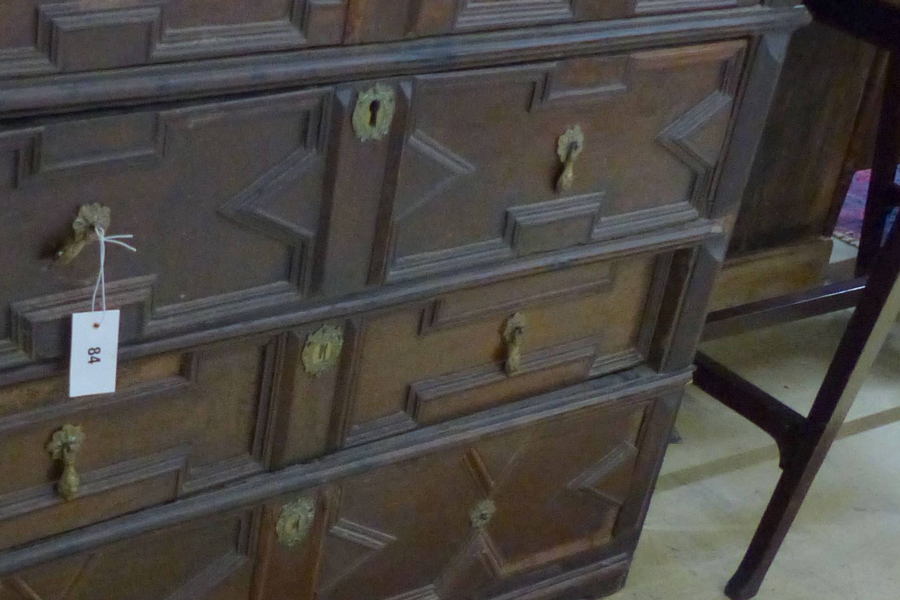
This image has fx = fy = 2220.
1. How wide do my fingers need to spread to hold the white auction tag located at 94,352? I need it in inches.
1.3 in
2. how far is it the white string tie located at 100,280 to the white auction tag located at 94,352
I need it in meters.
0.055 m
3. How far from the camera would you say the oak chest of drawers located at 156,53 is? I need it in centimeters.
151.8 cm
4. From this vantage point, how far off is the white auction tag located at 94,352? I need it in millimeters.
1592 mm
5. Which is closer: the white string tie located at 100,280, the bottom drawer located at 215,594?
the white string tie
